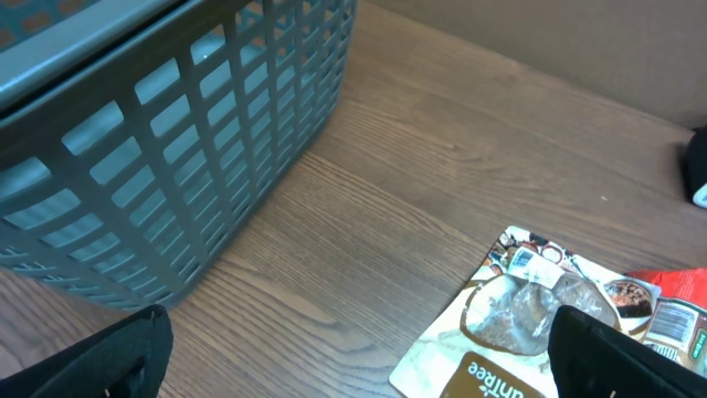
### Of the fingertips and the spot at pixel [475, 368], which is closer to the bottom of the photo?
the spot at pixel [475, 368]

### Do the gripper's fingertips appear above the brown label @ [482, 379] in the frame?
yes

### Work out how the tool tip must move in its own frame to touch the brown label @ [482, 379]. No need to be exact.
11 cm to the right; 19 cm down; 13 cm forward

